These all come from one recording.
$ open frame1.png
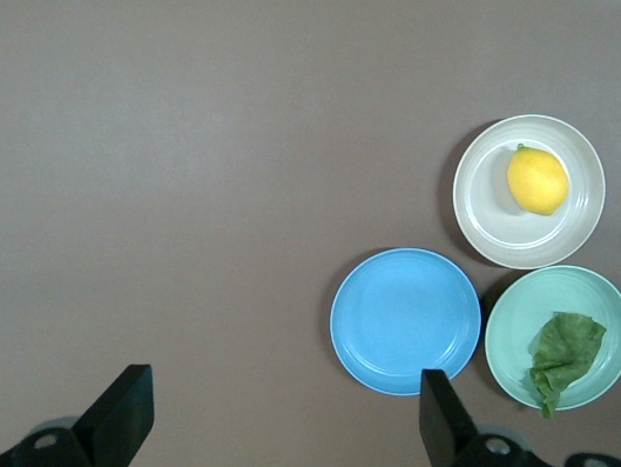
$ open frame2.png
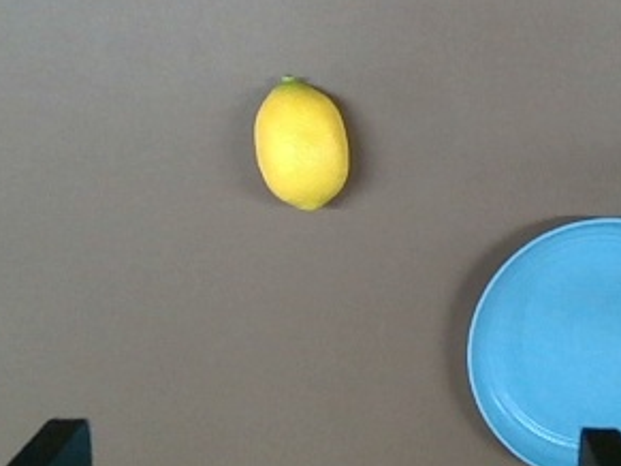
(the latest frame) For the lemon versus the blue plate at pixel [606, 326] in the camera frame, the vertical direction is up.
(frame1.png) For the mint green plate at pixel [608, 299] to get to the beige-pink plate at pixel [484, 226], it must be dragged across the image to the left.
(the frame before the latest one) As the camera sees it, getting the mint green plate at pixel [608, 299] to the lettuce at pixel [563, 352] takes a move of 59 millimetres left, 71 millimetres down and 2 millimetres forward.
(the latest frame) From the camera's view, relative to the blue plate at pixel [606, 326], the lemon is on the left.
